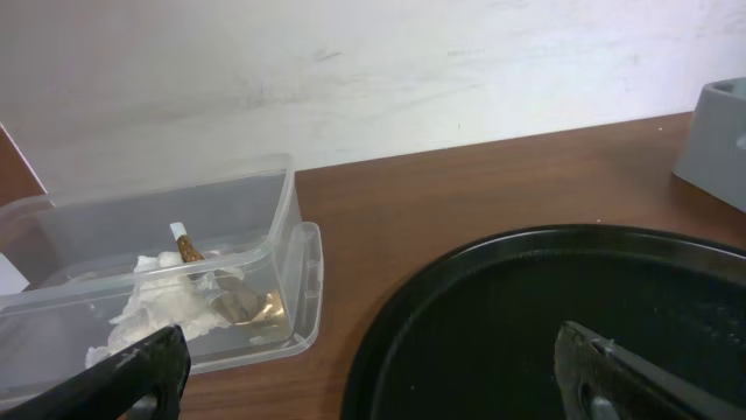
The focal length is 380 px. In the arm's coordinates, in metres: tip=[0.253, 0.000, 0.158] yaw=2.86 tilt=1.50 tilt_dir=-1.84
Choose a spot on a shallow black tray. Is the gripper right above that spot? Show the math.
Shallow black tray: at (455, 359)
Going straight down, the gripper lands: below the picture
Error right in the picture: about 0.038 m
Error up in the picture: about 0.120 m
Picture right, in the arm's axes = (cos(yaw), sin(yaw)) = (cos(2.86), sin(2.86)) = (-0.961, 0.278)
Picture up, in the arm's axes = (-sin(yaw), cos(yaw)) = (-0.278, -0.961)
Move = error right * picture right + error up * picture up = 0.038 * (-0.961, 0.278) + 0.120 * (-0.278, -0.961) = (-0.070, -0.105) m
Goal = tip + move = (0.253, 0.000) + (-0.070, -0.105) = (0.183, -0.105) m
Distance to move = sqrt((-0.070)^2 + (-0.105)^2) = 0.126 m
Lined up (within 0.02 m)? 0.126 >= 0.02, so no
